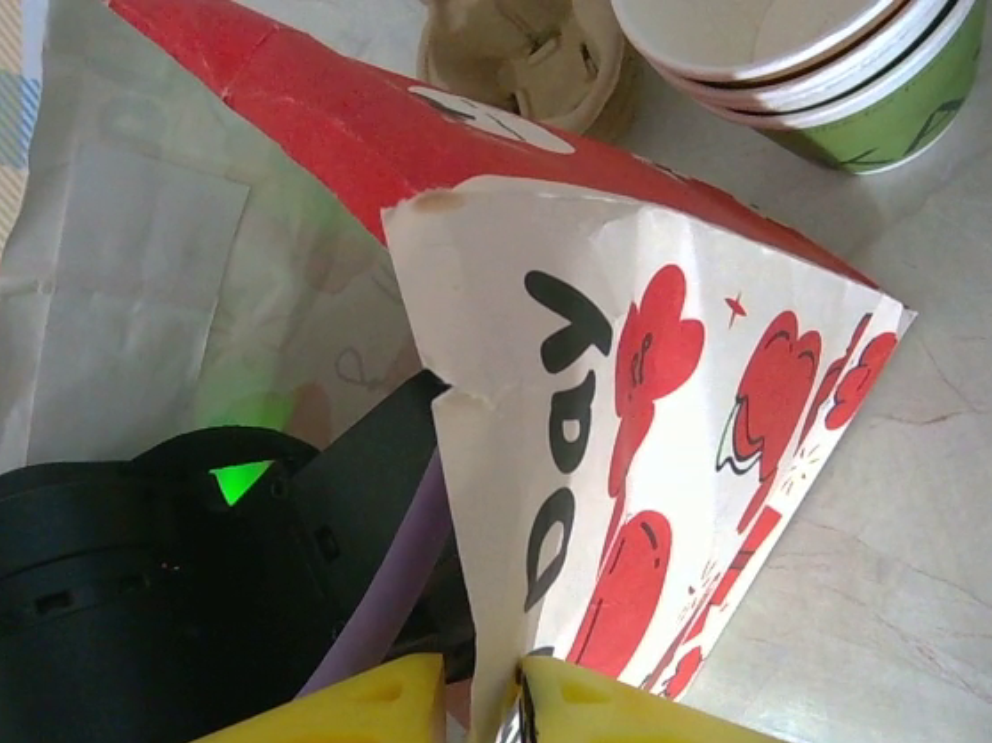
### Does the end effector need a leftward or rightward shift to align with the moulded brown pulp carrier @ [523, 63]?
Right, judging by the image.

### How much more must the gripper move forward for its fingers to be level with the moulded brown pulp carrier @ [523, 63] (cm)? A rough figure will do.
34 cm along the approach axis.

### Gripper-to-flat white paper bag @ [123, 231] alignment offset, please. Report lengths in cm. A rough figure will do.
The offset is 8 cm left and 4 cm up.

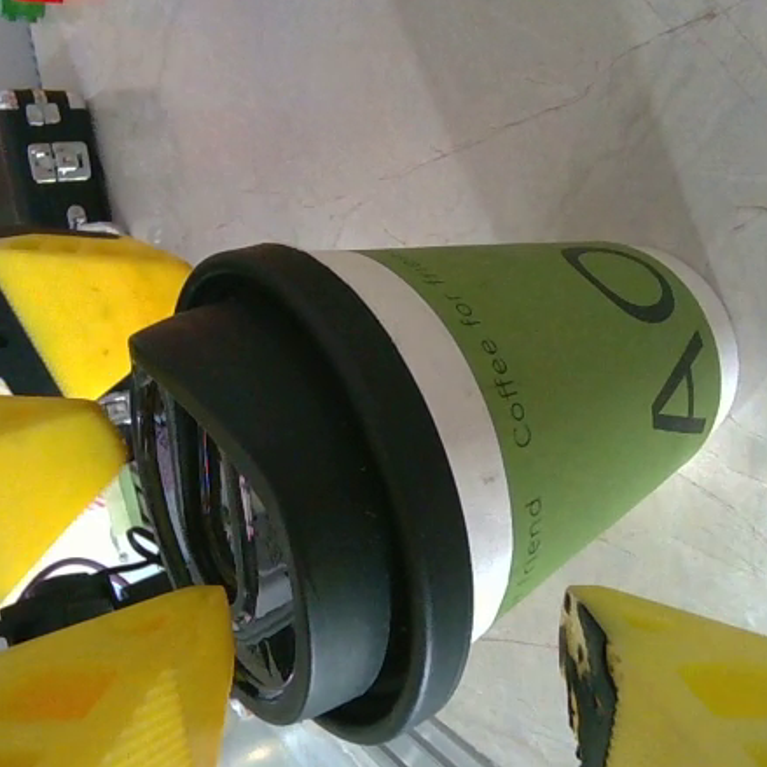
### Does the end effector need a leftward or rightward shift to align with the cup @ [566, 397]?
Right, judging by the image.

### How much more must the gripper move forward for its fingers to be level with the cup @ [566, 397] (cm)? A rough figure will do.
3 cm along the approach axis.

